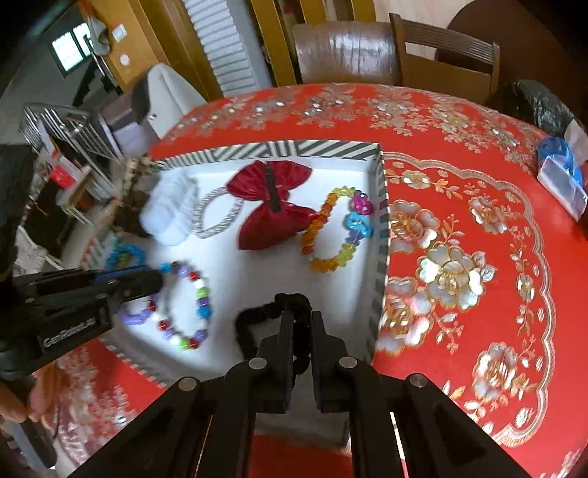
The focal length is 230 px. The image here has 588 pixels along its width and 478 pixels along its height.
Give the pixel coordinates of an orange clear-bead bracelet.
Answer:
(331, 228)

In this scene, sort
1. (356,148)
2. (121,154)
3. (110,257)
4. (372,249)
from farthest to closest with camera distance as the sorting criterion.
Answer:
(121,154), (110,257), (356,148), (372,249)

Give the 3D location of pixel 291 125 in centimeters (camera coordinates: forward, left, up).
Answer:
(28.0, 0.7, 19.2)

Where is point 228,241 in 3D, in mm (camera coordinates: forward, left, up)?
(200, 62, 18)

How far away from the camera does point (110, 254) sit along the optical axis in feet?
0.716

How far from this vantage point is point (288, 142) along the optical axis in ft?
0.647

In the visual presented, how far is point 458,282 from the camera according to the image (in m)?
0.143

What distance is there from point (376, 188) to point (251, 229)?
109 millimetres

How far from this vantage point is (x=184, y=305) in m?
0.179

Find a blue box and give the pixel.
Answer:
(559,172)

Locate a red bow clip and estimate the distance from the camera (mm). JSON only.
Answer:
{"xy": [272, 205], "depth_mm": 185}

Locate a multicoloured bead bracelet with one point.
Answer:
(190,305)

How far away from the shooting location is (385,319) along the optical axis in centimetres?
14.6

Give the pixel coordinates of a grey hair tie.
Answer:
[217,213]

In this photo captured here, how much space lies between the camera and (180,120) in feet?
1.374

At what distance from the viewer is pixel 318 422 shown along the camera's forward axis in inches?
4.72

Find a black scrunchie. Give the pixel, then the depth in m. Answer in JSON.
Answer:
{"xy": [257, 316], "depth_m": 0.159}

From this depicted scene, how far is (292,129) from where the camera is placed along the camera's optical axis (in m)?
0.275

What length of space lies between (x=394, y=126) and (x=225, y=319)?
0.303 metres

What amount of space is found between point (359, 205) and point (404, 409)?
0.153 metres

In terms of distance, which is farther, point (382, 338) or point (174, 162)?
point (174, 162)

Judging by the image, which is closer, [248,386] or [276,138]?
[248,386]

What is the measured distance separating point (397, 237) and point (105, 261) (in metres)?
0.346
